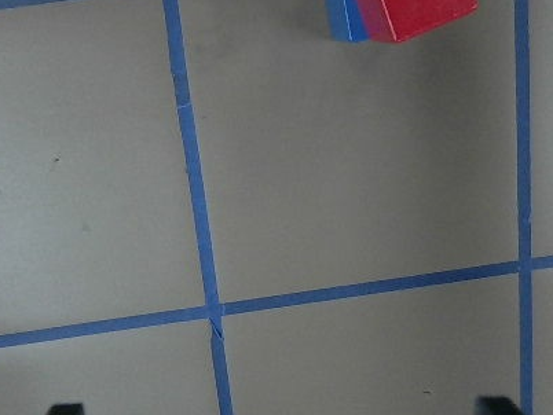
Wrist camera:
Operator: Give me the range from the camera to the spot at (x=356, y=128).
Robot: 45.6 cm
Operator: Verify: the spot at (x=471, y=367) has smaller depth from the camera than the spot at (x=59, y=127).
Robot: No
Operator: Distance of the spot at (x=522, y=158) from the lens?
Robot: 47.9 cm
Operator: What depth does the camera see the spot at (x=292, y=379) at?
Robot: 50.7 cm
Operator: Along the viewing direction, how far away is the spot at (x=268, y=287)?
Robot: 48.2 cm
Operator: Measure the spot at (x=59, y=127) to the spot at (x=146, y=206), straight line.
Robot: 8.2 cm
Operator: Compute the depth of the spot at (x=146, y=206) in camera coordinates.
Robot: 45.1 cm
